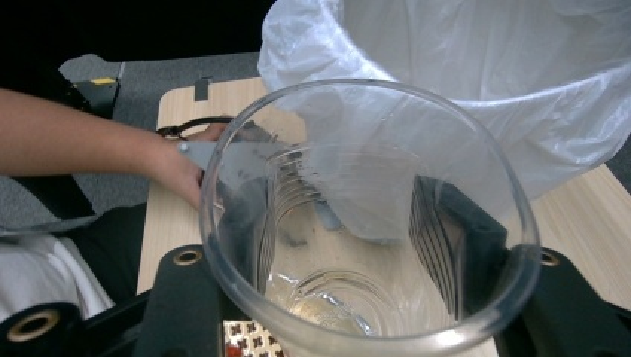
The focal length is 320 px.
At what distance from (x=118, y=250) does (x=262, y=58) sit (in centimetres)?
39.2

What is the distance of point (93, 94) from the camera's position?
140.3 cm

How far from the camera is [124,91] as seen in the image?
1.400 m

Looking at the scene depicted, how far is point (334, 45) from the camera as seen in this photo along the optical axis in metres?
0.193

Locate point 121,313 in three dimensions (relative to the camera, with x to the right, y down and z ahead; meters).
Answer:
(-0.039, 0.027, 0.064)

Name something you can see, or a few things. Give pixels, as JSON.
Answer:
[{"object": "clear glass", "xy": [369, 223]}]

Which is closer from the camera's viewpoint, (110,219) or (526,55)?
(526,55)

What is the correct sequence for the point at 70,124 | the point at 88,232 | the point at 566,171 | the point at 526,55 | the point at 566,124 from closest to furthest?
the point at 566,124 < the point at 566,171 < the point at 526,55 < the point at 70,124 < the point at 88,232

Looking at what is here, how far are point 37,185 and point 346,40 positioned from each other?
58.7 centimetres

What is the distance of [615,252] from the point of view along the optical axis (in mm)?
360

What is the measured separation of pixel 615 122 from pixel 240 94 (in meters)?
0.441

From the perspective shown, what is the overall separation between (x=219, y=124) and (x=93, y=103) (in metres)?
1.402

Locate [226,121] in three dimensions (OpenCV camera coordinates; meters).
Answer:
(-0.080, -0.053, 0.296)

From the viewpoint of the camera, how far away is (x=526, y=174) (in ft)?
0.689

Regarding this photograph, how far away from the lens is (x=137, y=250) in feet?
1.611

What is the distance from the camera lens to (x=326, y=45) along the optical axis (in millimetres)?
196

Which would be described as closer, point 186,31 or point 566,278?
point 566,278

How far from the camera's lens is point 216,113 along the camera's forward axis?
485mm
